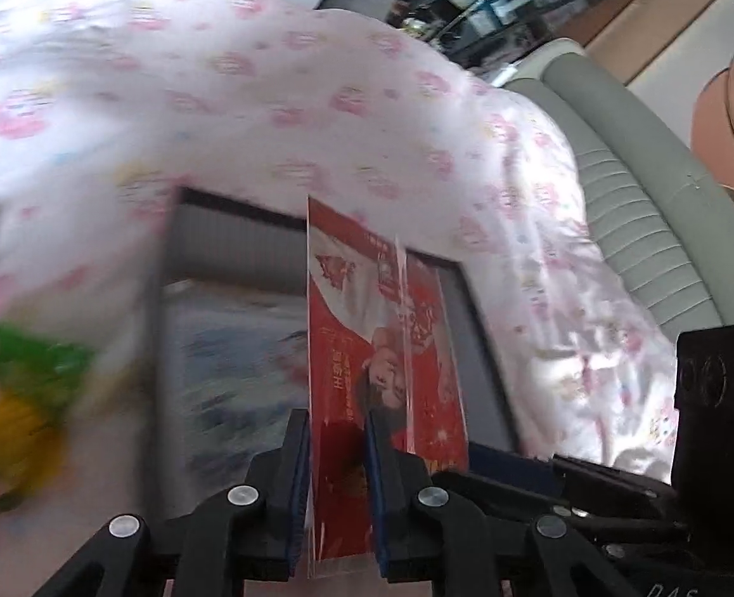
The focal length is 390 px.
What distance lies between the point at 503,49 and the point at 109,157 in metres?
2.117

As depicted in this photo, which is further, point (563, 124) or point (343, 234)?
point (563, 124)

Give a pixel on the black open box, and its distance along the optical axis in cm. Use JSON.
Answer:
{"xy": [236, 207], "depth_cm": 26.8}

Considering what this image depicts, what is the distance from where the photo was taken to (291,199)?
453 mm

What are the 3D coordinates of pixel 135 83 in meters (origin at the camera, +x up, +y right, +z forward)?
(0.292, -0.295, 0.392)

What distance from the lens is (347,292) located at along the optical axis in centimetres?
14.8

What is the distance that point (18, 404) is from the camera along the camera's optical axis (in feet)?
0.563

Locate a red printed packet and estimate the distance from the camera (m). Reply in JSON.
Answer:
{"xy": [388, 347], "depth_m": 0.150}

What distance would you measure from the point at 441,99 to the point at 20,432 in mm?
921

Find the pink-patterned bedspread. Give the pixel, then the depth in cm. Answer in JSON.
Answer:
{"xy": [274, 68], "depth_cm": 60.5}

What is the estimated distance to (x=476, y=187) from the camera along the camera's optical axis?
2.496ft

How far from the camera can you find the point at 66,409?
190 mm

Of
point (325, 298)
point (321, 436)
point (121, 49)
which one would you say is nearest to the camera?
point (321, 436)

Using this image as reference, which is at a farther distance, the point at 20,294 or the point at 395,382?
the point at 20,294

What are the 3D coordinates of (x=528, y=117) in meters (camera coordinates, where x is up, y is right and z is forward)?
(0.464, 0.420, 0.865)

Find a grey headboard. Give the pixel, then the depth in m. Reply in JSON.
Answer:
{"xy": [648, 176], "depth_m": 0.852}

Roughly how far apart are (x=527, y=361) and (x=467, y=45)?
1899 mm

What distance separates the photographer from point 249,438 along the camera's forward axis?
246mm

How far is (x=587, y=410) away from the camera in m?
0.507

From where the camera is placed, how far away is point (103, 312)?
25.1 centimetres

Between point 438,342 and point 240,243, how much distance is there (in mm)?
188
